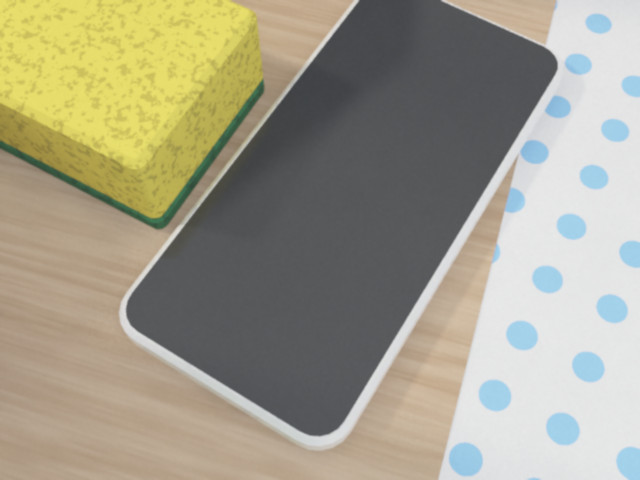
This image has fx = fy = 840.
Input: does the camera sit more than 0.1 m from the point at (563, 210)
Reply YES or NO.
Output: YES.
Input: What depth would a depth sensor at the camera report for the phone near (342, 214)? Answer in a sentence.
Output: Its depth is about 0.242 m.
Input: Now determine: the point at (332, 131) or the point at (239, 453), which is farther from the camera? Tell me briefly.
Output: the point at (332, 131)
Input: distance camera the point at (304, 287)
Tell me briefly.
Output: Close to 0.232 m.
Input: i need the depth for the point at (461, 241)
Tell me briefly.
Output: Roughly 0.240 m from the viewpoint.
